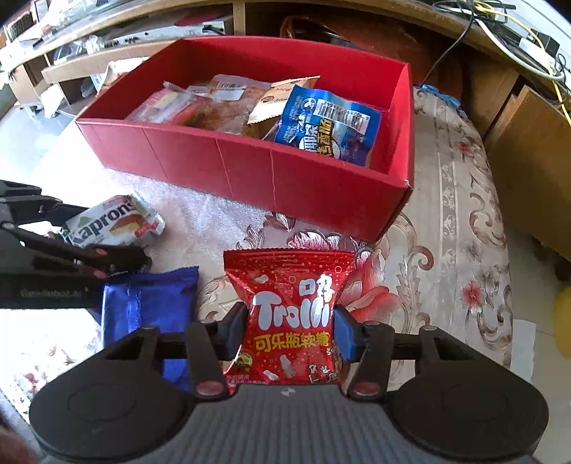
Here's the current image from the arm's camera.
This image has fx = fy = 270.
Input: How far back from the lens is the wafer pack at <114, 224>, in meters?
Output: It's 0.164 m away.
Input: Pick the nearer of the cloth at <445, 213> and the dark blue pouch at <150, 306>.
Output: The dark blue pouch is nearer.
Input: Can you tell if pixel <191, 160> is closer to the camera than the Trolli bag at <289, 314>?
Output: No.
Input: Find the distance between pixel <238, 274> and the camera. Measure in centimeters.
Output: The camera is 14.3 cm from pixel <238, 274>.
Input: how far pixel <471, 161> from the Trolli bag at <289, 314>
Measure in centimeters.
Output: Close to 25.7 cm.
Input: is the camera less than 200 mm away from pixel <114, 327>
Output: Yes.
